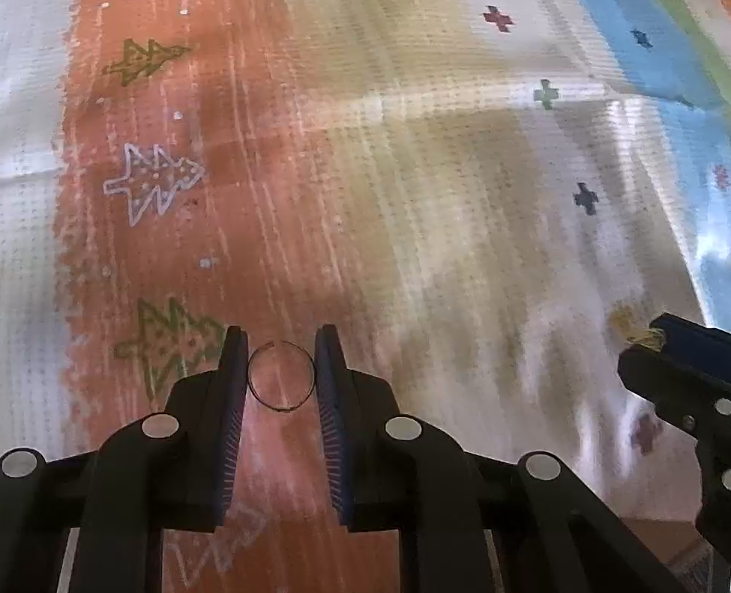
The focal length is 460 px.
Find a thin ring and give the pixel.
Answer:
[281,376]

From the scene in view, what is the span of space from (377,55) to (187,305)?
0.466 ft

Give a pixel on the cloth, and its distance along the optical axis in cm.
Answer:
(197, 110), 17.4 cm

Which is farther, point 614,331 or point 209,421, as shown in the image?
point 614,331

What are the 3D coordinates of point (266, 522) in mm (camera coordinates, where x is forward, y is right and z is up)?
(144, -31, -80)

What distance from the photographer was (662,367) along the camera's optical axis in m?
0.131

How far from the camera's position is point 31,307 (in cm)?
14.0

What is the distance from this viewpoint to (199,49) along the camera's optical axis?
0.590ft

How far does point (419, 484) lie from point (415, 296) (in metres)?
0.109

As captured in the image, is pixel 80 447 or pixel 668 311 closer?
pixel 80 447

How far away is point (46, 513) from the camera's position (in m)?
0.053

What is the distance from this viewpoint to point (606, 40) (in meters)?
0.239

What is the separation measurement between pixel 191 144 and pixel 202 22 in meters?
0.074

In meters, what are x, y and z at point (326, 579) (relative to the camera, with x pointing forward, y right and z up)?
(0.145, -0.009, -0.104)

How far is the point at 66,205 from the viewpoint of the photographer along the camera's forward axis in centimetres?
15.2

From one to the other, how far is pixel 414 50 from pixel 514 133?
6.3cm

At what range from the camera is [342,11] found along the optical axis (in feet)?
0.656

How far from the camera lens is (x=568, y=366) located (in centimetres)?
18.2

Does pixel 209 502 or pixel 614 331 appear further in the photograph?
pixel 614 331
